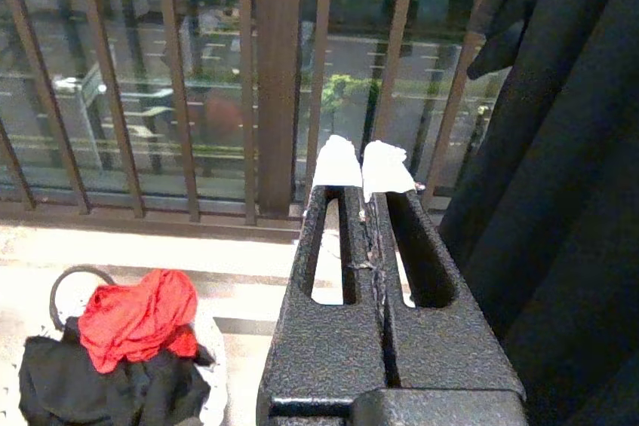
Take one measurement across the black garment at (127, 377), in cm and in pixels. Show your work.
True size ≈ 30.9 cm
Opposite edges: (19, 377), (201, 377)
Size in pixels = 201 - 19 = 182 px
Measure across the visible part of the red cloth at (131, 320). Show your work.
True size ≈ 20.7 cm
Opposite edges: (79, 330), (196, 309)
Size in pixels = √((196 - 79)² + (330 - 309)²) = 119 px
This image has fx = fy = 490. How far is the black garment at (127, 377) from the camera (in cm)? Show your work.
Distance from the camera = focal length · true size / size in pixels = 490 · 30.9 / 182 = 83.2 cm
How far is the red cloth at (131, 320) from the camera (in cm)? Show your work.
Distance from the camera = focal length · true size / size in pixels = 490 · 20.7 / 119 = 85.2 cm
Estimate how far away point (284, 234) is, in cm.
115.0
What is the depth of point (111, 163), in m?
1.117
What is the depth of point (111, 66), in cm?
93.8
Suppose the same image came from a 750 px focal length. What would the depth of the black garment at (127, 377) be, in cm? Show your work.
Distance from the camera = focal length · true size / size in pixels = 750 · 30.9 / 182 = 127.3 cm
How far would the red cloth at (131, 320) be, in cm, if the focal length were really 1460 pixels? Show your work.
Distance from the camera = focal length · true size / size in pixels = 1460 · 20.7 / 119 = 254.0 cm
